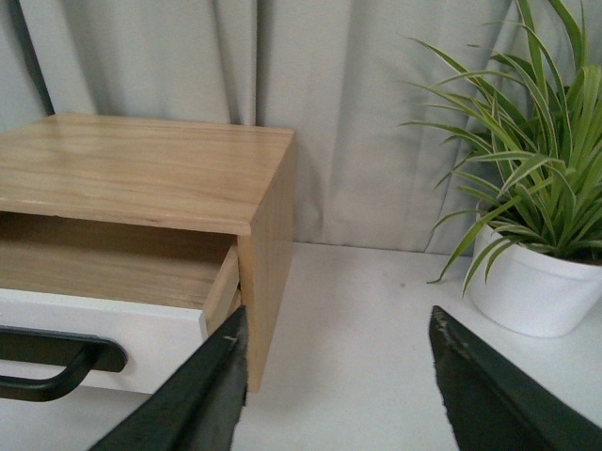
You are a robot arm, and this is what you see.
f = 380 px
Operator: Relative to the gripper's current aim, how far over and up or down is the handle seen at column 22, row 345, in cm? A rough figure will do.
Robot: 19 cm left, 11 cm down.
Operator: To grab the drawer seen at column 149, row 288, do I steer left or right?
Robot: Left.
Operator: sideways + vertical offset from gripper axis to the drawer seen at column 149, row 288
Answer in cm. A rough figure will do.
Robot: 15 cm left, 15 cm down.
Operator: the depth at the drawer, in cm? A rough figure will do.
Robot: Roughly 34 cm.
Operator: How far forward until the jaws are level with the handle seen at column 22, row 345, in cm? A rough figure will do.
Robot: Roughly 9 cm.
